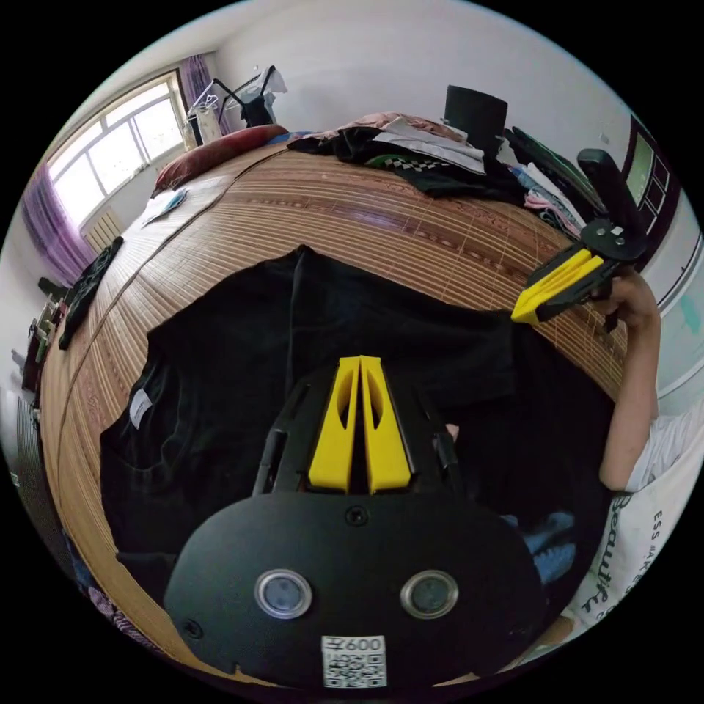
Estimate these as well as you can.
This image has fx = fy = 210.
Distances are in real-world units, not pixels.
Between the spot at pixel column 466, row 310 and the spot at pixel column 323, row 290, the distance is two hundred forty-six millimetres.
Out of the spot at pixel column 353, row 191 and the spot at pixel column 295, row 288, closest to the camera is the spot at pixel column 295, row 288.
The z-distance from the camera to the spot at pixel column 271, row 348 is three hundred eleven millimetres.
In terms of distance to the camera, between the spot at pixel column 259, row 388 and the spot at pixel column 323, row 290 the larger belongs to the spot at pixel column 323, row 290.
